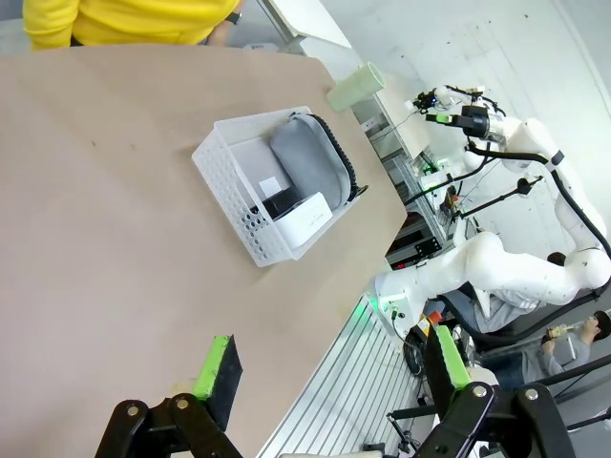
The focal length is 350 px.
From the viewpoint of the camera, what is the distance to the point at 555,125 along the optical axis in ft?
6.551

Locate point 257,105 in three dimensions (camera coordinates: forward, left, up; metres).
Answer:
(0.652, 0.096, 0.256)

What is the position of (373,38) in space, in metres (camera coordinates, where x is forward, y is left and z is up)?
(2.404, -0.540, 1.547)

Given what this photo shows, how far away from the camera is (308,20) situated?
114.1 centimetres

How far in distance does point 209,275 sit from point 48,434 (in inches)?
10.86

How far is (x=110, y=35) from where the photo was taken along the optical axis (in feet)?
1.532

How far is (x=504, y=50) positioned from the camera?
198.5cm

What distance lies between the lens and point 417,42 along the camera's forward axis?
226.8 cm

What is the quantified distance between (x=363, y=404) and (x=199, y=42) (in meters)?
0.942

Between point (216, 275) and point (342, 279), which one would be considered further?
point (342, 279)

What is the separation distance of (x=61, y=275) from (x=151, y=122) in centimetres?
25.1

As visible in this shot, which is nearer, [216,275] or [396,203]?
[216,275]

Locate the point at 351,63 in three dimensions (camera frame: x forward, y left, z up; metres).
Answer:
(1.559, -0.228, 0.842)

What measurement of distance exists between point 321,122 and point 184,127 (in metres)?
0.241

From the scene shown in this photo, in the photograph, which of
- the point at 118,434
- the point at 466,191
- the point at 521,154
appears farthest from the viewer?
the point at 466,191

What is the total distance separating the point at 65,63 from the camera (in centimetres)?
34.0

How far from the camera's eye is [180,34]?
562 mm

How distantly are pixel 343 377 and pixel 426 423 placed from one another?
1.196 ft

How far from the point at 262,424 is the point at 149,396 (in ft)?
0.520

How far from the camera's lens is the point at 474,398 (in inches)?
3.27

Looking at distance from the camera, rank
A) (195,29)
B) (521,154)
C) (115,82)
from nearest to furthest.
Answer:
1. (115,82)
2. (195,29)
3. (521,154)

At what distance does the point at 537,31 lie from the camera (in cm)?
179.6

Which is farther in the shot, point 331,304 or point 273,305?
point 331,304
